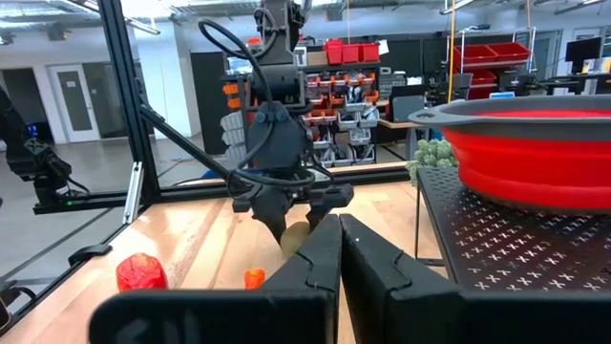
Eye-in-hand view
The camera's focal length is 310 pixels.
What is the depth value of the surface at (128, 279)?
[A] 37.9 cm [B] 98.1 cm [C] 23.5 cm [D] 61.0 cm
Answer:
[A] 37.9 cm
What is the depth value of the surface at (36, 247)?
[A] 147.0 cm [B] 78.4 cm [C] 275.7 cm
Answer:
[C] 275.7 cm
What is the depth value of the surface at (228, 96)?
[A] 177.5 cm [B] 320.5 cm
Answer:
[B] 320.5 cm
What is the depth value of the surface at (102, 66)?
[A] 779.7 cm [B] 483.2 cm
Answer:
[B] 483.2 cm
